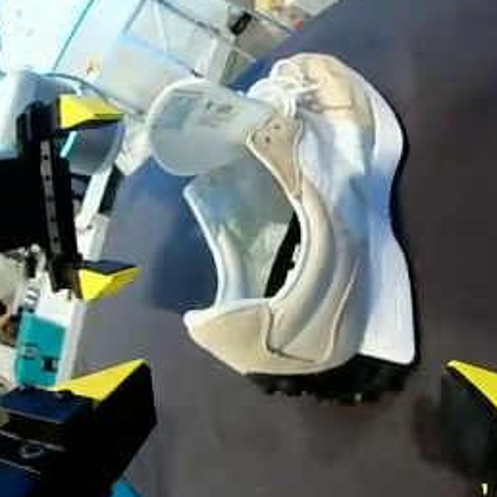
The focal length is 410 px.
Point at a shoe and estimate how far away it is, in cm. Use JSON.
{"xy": [309, 316], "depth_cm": 19.5}
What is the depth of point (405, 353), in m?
0.215
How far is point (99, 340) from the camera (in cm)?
73.9
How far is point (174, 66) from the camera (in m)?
3.266
